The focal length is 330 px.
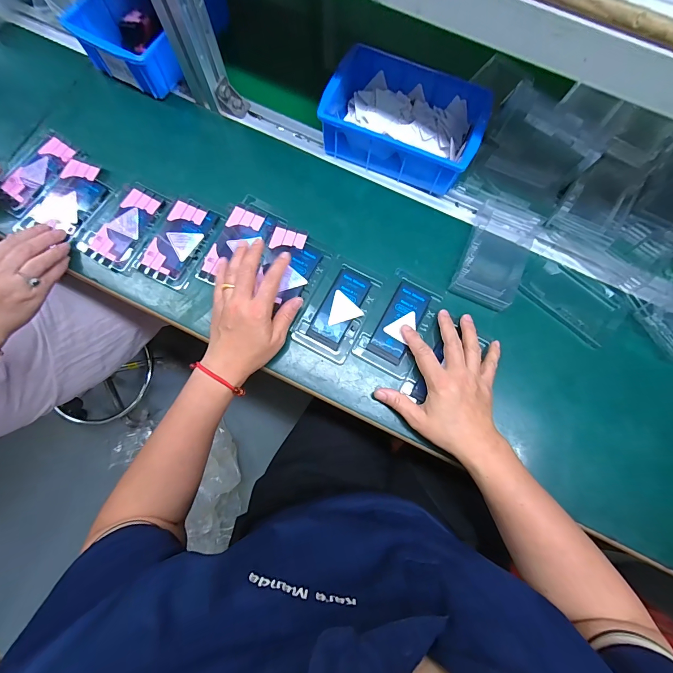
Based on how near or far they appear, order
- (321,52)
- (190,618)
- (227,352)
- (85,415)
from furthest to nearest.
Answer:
(85,415)
(321,52)
(227,352)
(190,618)

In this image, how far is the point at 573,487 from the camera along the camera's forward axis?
38.6cm

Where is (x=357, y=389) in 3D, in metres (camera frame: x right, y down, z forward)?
(0.025, 0.065, 0.408)

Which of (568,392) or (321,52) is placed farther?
(321,52)

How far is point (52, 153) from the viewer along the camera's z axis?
1.473 ft

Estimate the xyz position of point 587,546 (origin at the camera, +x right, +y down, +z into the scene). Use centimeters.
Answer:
(24.8, 20.8, 32.9)

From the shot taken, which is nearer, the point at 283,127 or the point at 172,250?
the point at 172,250

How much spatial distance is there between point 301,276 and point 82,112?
1.344 feet

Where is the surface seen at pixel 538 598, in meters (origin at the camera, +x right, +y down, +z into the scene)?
(0.164, 0.214, 0.270)

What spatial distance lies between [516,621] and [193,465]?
32.0 cm

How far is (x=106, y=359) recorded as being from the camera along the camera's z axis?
651 millimetres

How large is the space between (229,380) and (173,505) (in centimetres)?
14.0

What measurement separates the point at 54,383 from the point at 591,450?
2.710 feet

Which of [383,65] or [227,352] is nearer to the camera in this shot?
[227,352]

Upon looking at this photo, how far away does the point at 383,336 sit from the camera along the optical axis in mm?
414

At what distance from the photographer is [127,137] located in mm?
471

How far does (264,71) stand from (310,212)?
358 millimetres

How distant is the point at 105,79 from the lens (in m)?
0.494

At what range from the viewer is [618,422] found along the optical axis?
1.352ft

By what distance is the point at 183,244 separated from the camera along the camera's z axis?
0.433 m

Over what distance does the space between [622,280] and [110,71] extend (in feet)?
2.495

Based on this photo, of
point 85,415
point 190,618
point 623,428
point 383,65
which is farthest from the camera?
point 85,415

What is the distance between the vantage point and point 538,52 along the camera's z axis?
295mm
